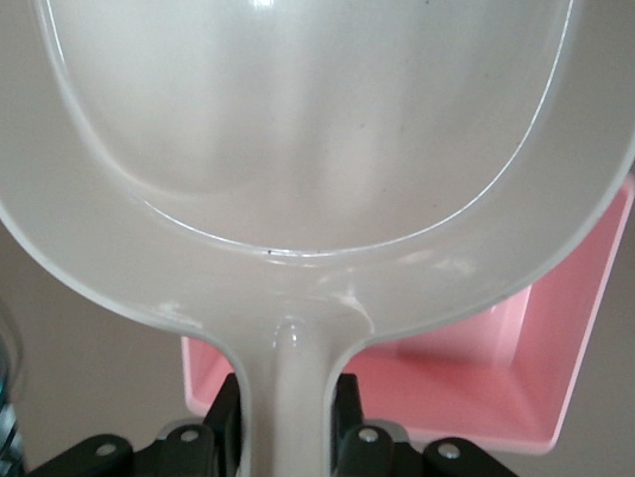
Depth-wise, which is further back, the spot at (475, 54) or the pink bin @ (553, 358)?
pink bin @ (553, 358)
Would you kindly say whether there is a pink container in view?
Yes, there is.
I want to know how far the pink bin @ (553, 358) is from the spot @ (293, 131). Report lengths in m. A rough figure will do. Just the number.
0.33
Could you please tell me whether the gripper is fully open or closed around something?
The gripper appears to be closed around the handle of a whitish, translucent object.
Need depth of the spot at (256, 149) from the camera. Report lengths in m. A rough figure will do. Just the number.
0.20
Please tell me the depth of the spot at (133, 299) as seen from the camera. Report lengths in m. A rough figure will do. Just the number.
0.16
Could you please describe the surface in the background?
A plain, greyish-brown surface.
